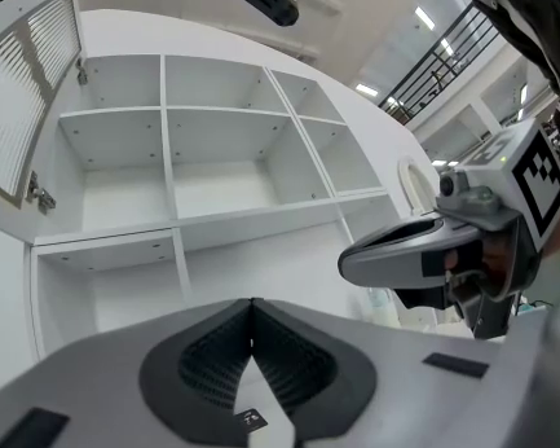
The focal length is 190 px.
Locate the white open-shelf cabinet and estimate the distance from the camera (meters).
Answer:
(164, 135), 0.352 meters

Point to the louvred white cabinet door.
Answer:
(4,97)

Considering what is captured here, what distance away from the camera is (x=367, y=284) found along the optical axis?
0.15 m

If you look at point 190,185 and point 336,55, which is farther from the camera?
point 336,55

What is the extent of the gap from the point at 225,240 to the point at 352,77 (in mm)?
5548

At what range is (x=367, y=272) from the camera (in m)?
0.15

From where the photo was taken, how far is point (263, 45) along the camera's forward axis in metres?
1.29

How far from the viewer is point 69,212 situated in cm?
31.8

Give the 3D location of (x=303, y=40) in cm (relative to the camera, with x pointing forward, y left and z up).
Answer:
(373.1, -78.2, 451.9)

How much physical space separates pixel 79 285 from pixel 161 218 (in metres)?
0.29

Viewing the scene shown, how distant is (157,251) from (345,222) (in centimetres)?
75.9

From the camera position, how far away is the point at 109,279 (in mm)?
407

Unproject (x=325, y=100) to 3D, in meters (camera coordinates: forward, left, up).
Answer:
(0.786, -0.222, 0.549)

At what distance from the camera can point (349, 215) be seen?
33.47 inches

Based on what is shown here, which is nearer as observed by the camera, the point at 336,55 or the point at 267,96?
the point at 267,96

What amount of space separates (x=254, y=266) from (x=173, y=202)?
370 mm

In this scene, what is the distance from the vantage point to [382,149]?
1369 mm

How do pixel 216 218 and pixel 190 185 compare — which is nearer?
pixel 216 218

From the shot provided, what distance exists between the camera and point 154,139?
0.46m
